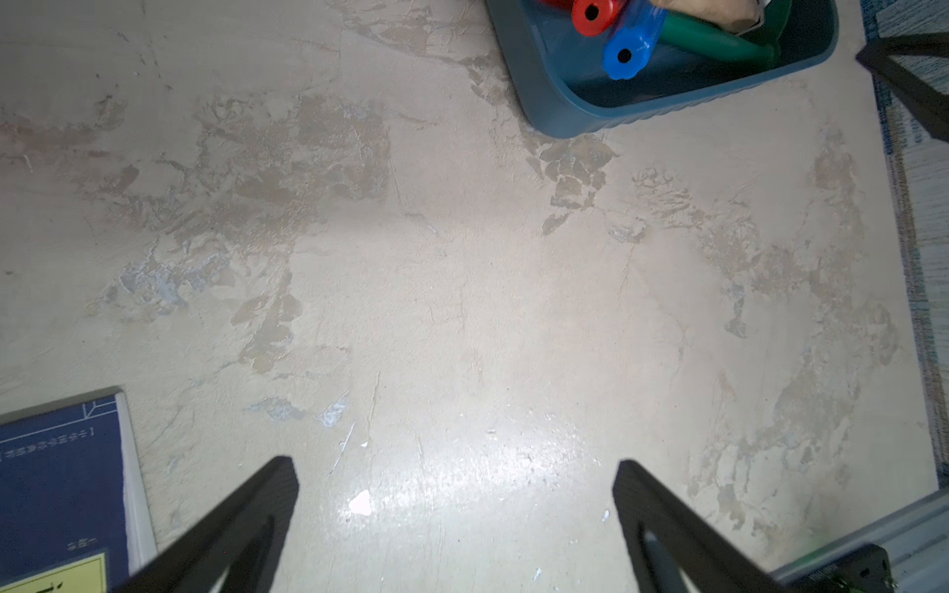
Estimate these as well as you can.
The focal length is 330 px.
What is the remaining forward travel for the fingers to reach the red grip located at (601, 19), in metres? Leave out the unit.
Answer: 0.176
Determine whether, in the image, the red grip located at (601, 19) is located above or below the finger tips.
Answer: above
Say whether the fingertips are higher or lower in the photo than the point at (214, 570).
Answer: higher
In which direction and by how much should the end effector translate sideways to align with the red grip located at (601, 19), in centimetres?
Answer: 8.3 right
